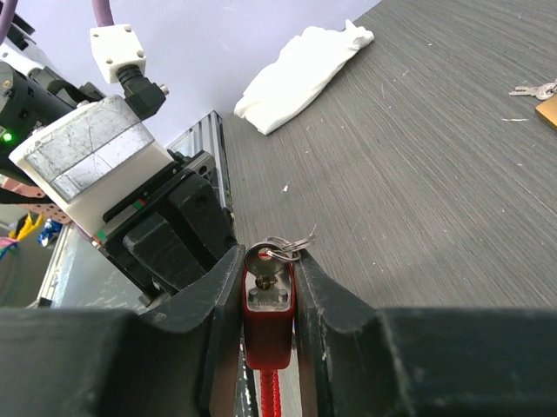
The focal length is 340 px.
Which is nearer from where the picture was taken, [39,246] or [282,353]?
[282,353]

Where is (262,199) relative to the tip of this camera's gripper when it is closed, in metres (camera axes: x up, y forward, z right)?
(0.038, 0.386, -0.016)

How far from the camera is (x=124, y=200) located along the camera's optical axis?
0.17 metres

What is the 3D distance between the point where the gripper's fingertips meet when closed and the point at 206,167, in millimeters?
76

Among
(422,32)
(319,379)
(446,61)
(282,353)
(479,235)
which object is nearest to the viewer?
(319,379)

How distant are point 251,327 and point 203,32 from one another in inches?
28.37

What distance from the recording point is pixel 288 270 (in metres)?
0.13

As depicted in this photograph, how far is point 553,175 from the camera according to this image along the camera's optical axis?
0.31 m

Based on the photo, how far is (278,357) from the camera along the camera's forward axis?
0.12 meters

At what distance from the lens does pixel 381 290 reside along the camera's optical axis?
34.6cm

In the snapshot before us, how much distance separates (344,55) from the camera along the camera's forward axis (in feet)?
1.87

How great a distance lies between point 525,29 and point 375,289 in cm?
37.4

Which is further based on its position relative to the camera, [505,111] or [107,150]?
[505,111]

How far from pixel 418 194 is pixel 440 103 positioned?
13.8cm

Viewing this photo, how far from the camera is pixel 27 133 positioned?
18.8 centimetres

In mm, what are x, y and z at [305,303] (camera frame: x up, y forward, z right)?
(-24, 89, 8)

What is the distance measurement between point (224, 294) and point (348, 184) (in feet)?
1.24

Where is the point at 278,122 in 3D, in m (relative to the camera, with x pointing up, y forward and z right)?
(0.160, 0.603, 0.008)

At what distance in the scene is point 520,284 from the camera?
0.919 feet

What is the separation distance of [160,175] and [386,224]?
0.28m

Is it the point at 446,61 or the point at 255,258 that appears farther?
the point at 446,61

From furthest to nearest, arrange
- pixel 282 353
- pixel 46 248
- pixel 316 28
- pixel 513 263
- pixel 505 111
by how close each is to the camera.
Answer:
pixel 46 248 > pixel 316 28 > pixel 505 111 > pixel 513 263 > pixel 282 353

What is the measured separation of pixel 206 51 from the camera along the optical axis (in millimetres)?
721

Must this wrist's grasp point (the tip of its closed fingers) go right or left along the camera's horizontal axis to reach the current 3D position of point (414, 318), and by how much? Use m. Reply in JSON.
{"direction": "right", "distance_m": 0.016}

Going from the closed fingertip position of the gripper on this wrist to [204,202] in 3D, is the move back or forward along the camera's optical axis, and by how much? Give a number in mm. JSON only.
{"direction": "forward", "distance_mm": 32}

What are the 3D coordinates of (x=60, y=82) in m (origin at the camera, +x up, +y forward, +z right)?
(0.102, 0.267, -0.168)

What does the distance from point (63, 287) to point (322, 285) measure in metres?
0.85
